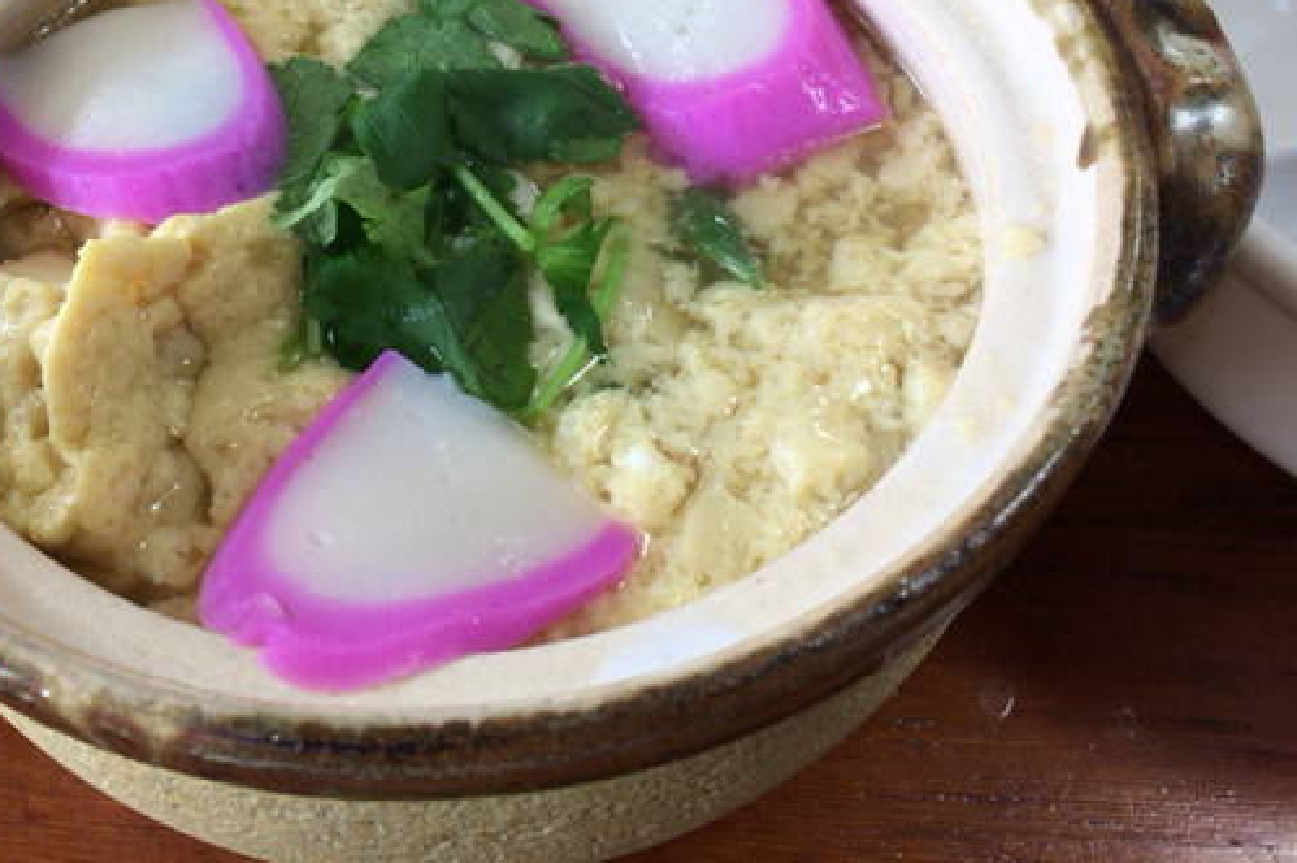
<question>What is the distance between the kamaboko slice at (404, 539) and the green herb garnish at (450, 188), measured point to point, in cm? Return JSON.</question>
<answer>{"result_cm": 5.8}</answer>
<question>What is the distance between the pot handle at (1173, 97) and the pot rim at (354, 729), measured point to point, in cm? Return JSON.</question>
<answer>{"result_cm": 13.5}</answer>
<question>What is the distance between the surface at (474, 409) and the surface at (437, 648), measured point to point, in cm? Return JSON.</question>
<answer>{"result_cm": 3.9}</answer>
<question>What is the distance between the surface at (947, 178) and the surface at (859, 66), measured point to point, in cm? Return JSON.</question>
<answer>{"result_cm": 2.2}</answer>
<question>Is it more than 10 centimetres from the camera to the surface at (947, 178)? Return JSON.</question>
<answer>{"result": true}</answer>
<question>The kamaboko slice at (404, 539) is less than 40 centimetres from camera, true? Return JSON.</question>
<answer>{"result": true}</answer>
